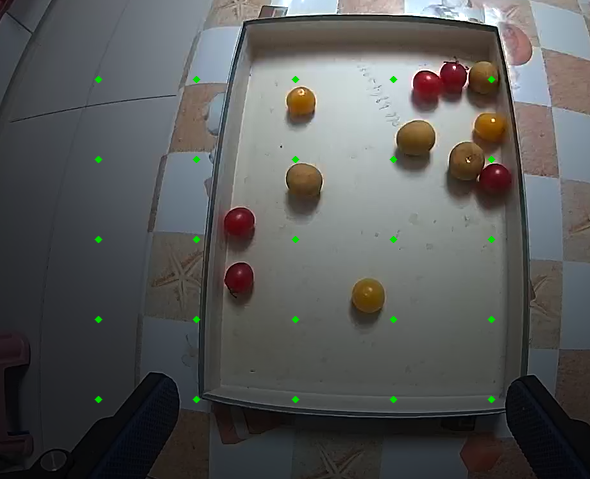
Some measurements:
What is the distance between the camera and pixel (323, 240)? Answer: Approximately 0.272 meters.
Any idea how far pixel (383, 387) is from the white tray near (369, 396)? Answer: approx 0.011 meters
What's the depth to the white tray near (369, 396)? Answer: It's 0.247 meters away.
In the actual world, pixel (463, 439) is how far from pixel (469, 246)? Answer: I get 0.135 meters.
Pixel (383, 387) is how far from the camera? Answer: Close to 0.246 meters.
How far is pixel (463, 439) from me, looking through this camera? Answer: Close to 0.228 meters.
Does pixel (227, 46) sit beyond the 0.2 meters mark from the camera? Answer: Yes
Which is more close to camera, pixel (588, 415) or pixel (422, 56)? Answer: It looks like pixel (588, 415) is nearer.
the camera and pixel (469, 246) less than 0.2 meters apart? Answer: No
